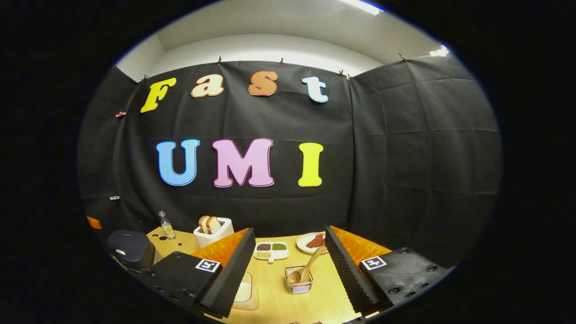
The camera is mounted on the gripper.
Input: Locate a plate with one point. If something is missing from the image, reply "n/a".
Output: <302, 244>
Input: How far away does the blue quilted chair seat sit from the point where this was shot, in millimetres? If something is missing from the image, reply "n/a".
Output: n/a
Input: The divided dish and the surface at <316, 216>: which is further from the camera? If something is missing from the image, reply "n/a".
Output: The surface at <316, 216>
